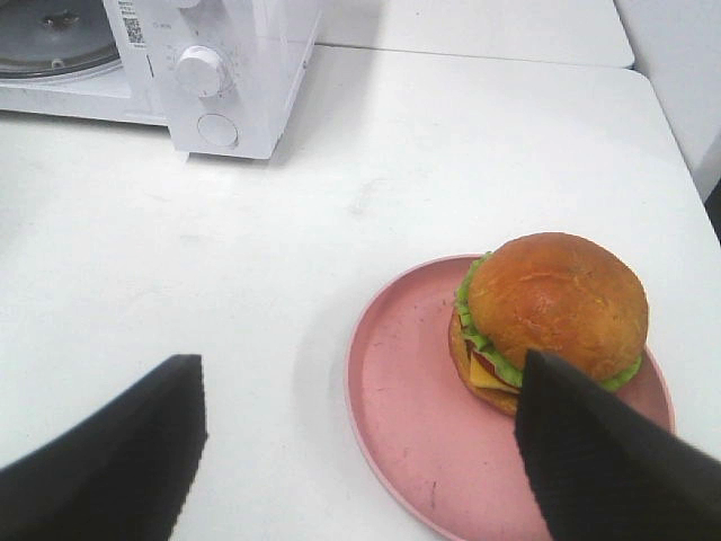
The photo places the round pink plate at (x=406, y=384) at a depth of 0.388 m.
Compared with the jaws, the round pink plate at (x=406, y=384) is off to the right.
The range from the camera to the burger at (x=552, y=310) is 0.316 m.
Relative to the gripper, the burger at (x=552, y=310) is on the right.
